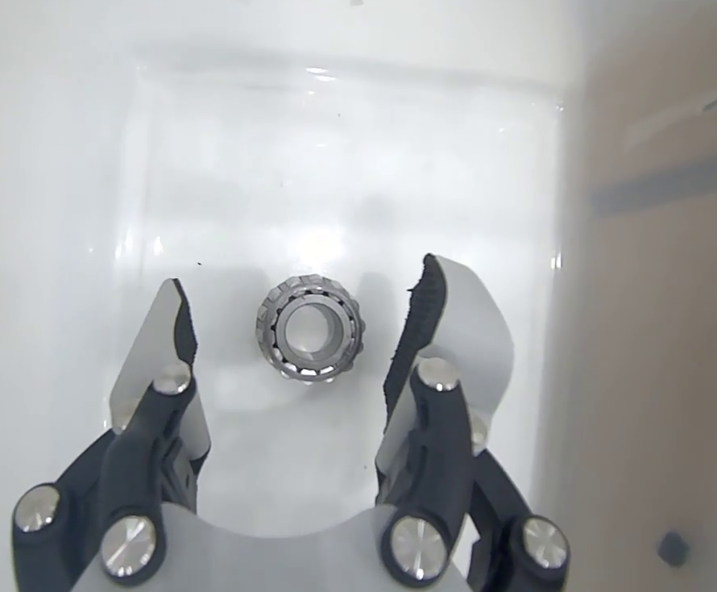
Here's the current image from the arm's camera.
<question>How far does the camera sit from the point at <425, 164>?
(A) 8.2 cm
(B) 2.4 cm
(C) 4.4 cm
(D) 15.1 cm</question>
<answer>D</answer>
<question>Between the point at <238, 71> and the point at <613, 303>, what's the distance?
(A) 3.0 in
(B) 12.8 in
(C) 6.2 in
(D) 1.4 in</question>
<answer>C</answer>
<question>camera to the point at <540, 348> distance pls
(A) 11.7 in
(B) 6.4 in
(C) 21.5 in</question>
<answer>B</answer>
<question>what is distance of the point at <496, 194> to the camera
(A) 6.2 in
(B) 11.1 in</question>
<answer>A</answer>
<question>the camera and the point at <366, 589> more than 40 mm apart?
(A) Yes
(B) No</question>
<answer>A</answer>
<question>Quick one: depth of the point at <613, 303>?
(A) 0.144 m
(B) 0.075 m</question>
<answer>A</answer>
